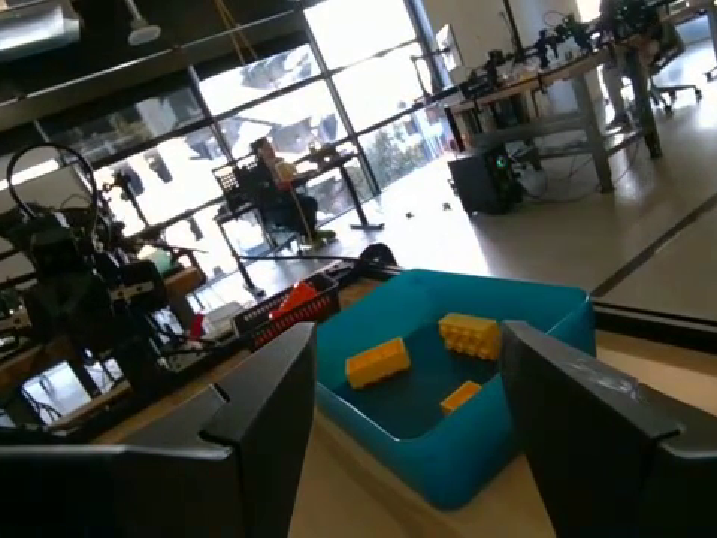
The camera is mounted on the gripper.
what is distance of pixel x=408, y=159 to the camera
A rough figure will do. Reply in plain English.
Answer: It's roughly 480 cm from the lens.
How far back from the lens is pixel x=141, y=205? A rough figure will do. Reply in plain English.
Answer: 408 cm.
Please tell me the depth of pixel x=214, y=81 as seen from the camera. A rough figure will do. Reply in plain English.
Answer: Estimated at 426 cm.
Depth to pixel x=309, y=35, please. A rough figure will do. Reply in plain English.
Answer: Approximately 443 cm.
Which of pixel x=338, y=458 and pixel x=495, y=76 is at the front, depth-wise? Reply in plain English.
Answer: The nearer one is pixel x=338, y=458.
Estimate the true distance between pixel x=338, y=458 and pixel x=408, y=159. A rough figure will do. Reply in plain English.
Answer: They're about 460 cm apart.
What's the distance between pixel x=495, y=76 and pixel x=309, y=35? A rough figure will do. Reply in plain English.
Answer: The distance is about 189 cm.
